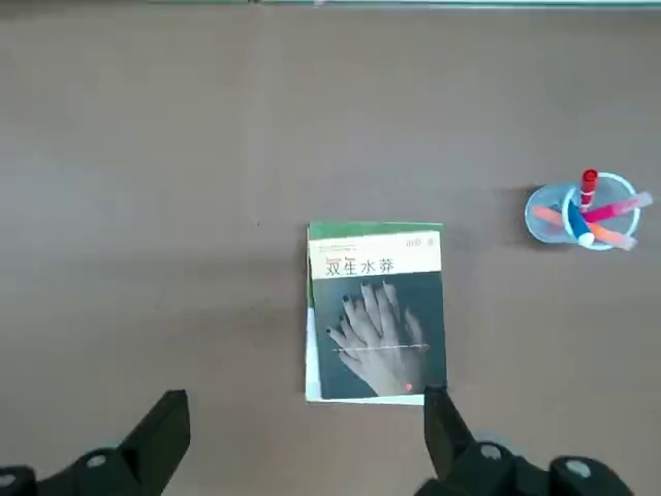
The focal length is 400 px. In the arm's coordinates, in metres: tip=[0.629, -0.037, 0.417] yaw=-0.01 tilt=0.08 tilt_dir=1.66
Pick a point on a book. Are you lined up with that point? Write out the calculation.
Book: pixel (379, 320)
Where the gripper would land: (328, 282)
Gap right in the image ≈ 0.065 m
Gap up in the image ≈ -0.051 m
Image right, in the arm's axes = (cos(yaw), sin(yaw)) = (cos(-0.01), sin(-0.01)) = (1.000, -0.010)
Image up, in the arm's axes = (-sin(yaw), cos(yaw)) = (0.010, 1.000)
Move = gap right · image right + gap up · image up = 0.065 · (1.000, -0.010) + (-0.051) · (0.010, 1.000) = (0.064, -0.052) m
Target = tip + move = (0.629, -0.037) + (0.064, -0.052) = (0.693, -0.089) m
Distance to move = √(0.064² + (-0.052)²) = 0.082 m
Lined up (within 0.02 m)? 0.082 ≥ 0.02, so no
